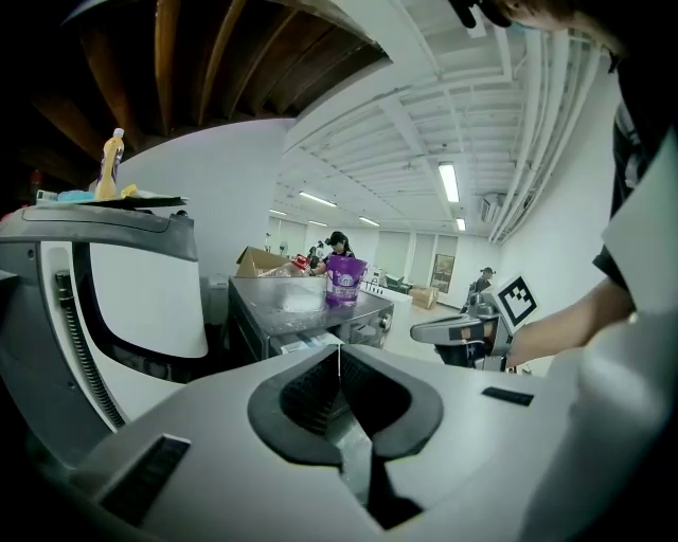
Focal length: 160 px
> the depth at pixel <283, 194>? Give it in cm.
Approx. 422.9 cm.
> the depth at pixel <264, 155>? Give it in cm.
Approx. 141.8 cm.
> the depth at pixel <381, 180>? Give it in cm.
Approx. 301.7 cm.
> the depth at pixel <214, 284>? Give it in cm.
Approx. 98.8 cm.
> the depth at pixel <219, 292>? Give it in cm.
Approx. 100.7 cm.
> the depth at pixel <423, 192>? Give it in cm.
Approx. 307.1 cm.
